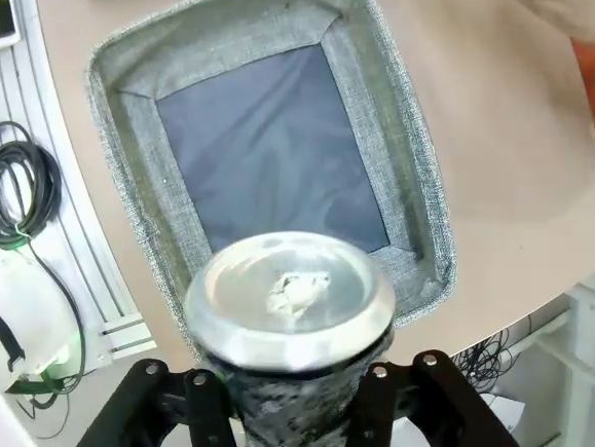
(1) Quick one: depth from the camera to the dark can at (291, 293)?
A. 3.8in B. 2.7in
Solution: A
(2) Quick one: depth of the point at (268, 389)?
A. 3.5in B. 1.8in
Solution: A
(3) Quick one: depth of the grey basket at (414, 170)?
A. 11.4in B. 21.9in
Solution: A
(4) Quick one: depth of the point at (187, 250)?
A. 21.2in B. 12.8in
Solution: B
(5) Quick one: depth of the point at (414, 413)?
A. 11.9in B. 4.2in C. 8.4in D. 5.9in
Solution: B
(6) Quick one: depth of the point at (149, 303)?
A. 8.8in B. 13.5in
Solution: B
